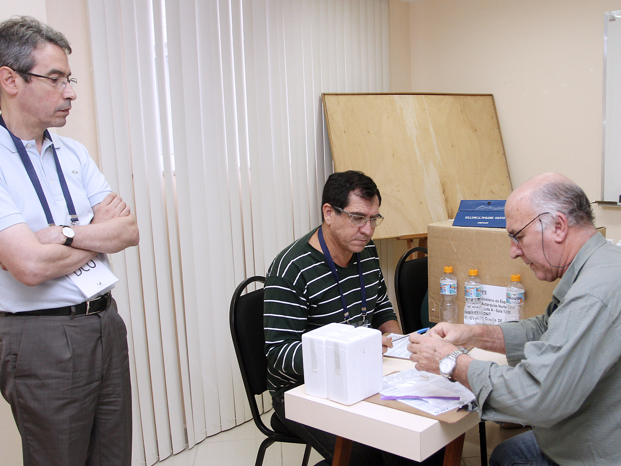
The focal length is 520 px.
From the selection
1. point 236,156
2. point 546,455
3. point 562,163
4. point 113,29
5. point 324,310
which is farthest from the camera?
point 562,163

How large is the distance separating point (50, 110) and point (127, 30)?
1051 mm

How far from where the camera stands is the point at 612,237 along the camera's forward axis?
3.40m

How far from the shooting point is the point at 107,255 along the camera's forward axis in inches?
81.6

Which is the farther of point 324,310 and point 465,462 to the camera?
point 465,462

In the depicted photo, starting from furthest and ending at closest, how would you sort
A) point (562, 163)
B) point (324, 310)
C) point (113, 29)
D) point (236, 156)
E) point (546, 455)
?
point (562, 163) > point (236, 156) > point (113, 29) > point (324, 310) > point (546, 455)

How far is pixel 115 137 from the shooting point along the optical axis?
2365 mm

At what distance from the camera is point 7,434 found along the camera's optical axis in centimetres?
202

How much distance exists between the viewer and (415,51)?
4.32 meters

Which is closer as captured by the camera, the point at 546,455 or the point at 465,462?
the point at 546,455

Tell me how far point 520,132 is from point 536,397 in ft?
10.2

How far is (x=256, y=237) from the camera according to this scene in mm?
3045

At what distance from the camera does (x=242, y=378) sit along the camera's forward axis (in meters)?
1.92

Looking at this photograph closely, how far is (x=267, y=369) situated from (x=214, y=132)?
1386 mm

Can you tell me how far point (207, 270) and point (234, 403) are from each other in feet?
2.67

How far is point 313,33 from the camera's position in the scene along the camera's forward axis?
337cm

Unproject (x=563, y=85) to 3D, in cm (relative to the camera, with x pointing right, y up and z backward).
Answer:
(174, 101, -355)

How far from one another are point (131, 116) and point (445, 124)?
7.41 feet

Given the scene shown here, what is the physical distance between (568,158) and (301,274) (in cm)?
260

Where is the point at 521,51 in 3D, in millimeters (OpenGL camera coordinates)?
(1524, 1305, -3724)

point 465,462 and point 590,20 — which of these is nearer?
point 465,462

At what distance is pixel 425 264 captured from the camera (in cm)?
281

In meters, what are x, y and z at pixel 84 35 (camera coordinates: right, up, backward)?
(-0.99, 0.87, -2.28)
